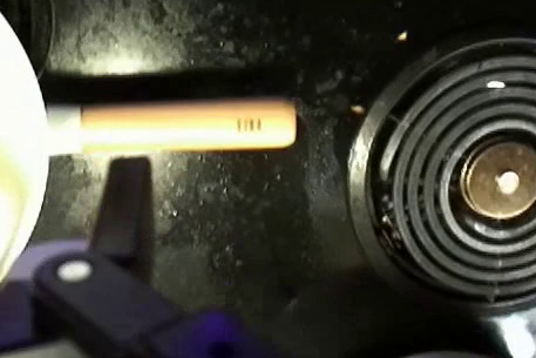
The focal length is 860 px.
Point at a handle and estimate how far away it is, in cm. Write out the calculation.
Pixel: (238, 122)
Endpoints: (51, 127), (296, 123)
Apparent size = sqrt((296 - 51)^2 + (127 - 123)^2) = 245 px
Physical size ≈ 15.8 cm
Distance from the camera = focal length * physical size / apparent size = 860 * 15.8 / 245 = 55.5 cm
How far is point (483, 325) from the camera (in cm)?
67.8
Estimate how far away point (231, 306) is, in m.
0.651
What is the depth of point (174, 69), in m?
0.606
